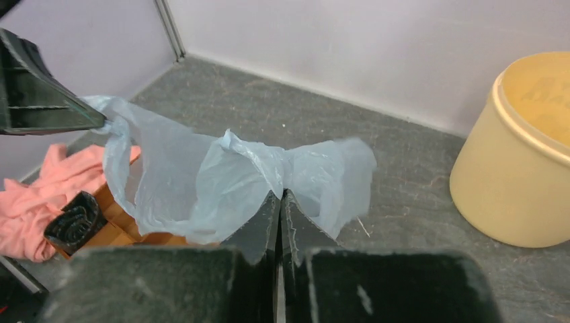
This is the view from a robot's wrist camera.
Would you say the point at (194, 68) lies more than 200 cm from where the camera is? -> No
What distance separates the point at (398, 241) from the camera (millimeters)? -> I'd estimate 527 mm.
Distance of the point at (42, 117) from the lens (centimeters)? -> Depth: 29.7 cm.
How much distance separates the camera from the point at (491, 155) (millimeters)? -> Looks like 427 mm.
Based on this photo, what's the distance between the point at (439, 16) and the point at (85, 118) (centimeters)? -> Straight line: 61.6 cm.
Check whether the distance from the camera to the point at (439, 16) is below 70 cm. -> Yes
